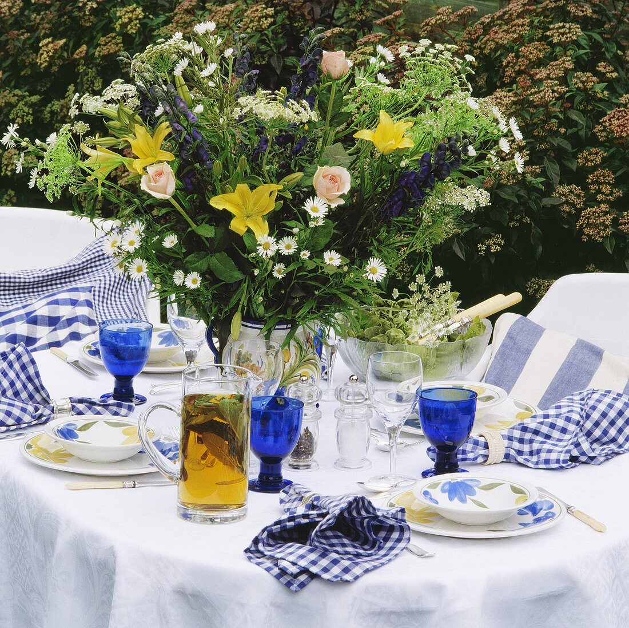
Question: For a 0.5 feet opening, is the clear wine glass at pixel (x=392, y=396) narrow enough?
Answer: yes

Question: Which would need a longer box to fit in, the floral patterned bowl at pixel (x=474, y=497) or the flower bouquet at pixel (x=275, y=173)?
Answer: the flower bouquet

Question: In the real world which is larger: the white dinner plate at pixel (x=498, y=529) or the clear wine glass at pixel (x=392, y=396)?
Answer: the white dinner plate

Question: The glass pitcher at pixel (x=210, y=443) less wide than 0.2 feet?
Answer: no

